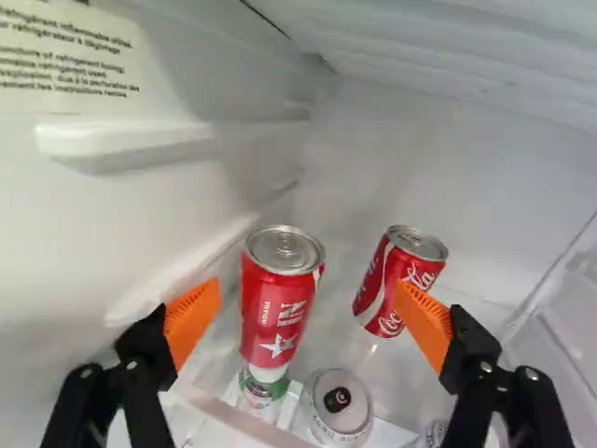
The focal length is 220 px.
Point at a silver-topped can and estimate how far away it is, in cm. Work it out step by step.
Position in the image: (338, 407)
Edges: (299, 398), (373, 417)
Size in the image = √((373 - 299)² + (417 - 398)²) = 76 px
Real size ≈ 6.3 cm
Depth = focal length × real size / size in the image = 220 × 6.3 / 76 = 18.2 cm
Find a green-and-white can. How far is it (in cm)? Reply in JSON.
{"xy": [262, 391], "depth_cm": 21.5}
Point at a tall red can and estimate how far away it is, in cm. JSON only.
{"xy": [274, 312], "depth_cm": 14.2}
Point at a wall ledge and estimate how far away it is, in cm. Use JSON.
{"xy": [126, 139], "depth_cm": 8.7}
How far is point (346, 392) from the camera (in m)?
0.192
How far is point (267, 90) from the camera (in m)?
0.175
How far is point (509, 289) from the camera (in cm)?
31.8
